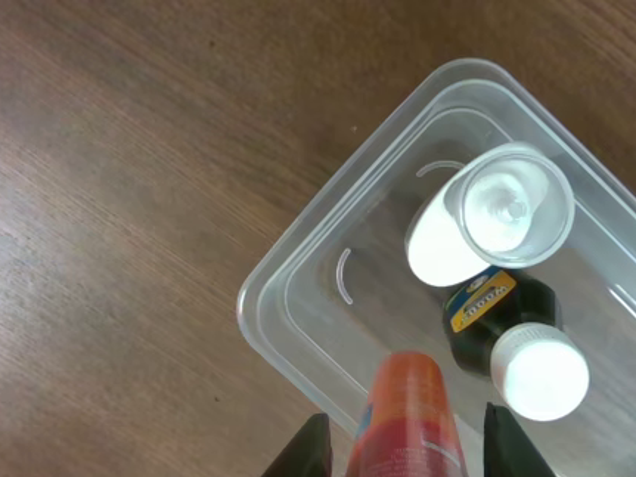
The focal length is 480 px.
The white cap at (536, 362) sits 6.2 inches from the camera.
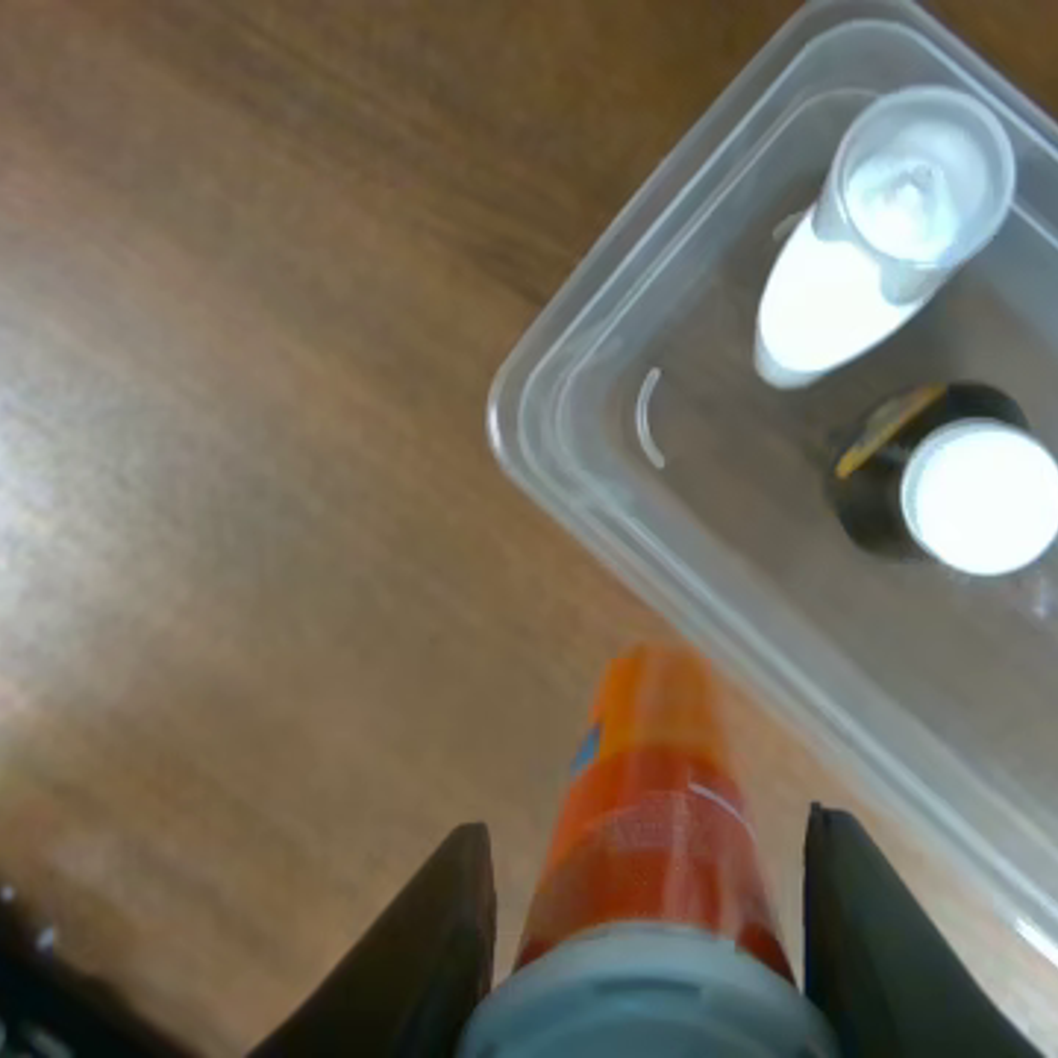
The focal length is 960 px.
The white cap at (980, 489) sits 7.5 inches from the camera.
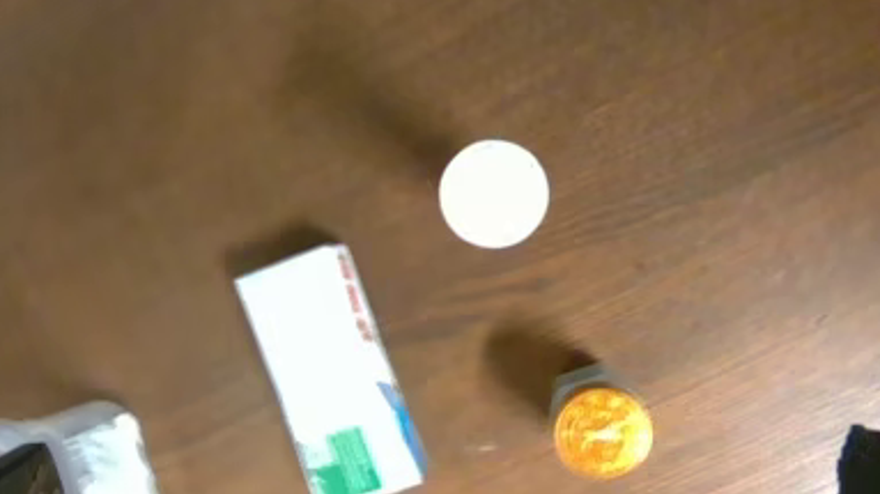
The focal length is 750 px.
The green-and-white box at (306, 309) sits 14.1 inches from the camera.
